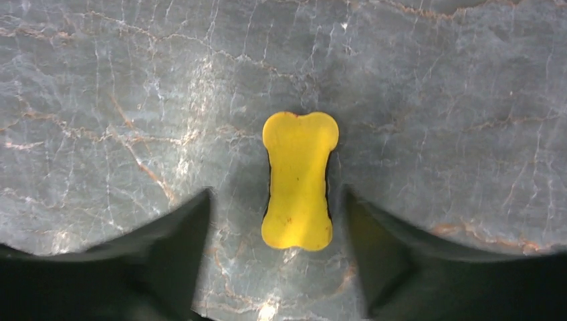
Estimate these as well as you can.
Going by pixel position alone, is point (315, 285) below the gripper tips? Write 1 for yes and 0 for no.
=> 1
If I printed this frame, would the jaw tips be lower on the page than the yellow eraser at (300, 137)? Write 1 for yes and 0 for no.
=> 1
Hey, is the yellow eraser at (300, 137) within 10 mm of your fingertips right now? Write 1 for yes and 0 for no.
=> 0
